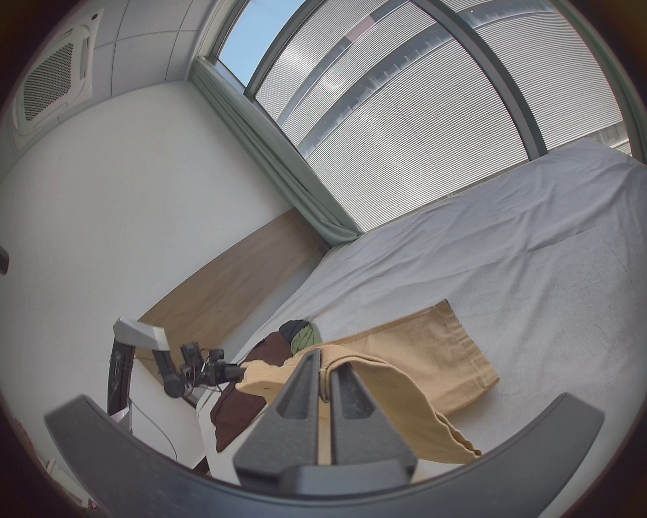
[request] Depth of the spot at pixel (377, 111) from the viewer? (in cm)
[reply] 83.7
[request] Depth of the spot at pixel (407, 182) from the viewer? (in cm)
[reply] 99.2
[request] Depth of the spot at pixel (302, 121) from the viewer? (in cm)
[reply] 109.9
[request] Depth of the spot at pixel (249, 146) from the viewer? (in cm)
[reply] 119.9
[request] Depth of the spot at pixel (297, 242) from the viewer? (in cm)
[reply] 132.7
